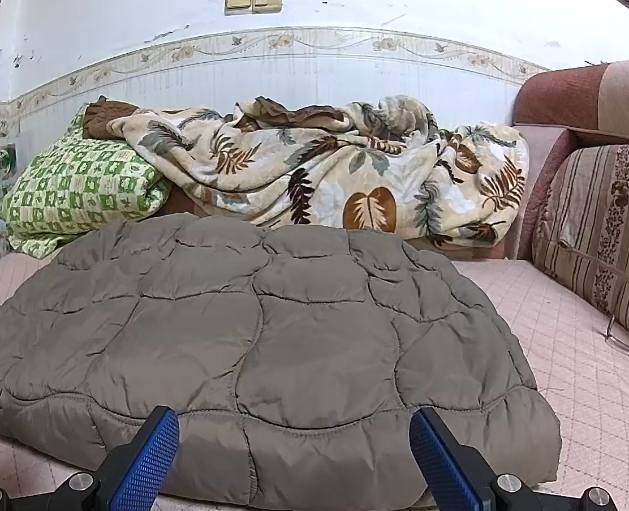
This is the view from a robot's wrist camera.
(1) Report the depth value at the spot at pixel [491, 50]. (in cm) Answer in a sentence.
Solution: Seen from the camera, the spot at pixel [491, 50] lies at a depth of 87.2 centimetres.
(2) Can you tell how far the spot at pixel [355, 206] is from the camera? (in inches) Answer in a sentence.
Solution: In camera coordinates, the spot at pixel [355, 206] has a depth of 27.3 inches.
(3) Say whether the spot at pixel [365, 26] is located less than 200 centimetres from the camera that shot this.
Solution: Yes.
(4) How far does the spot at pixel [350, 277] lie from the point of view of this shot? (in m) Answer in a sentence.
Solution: In camera coordinates, the spot at pixel [350, 277] has a depth of 0.280 metres.
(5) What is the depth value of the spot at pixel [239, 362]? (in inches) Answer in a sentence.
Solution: The camera sees the spot at pixel [239, 362] at a depth of 7.6 inches.
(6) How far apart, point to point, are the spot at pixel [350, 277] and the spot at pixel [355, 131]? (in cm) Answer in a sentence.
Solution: Measured point to point, the spot at pixel [350, 277] and the spot at pixel [355, 131] are 62.1 centimetres apart.
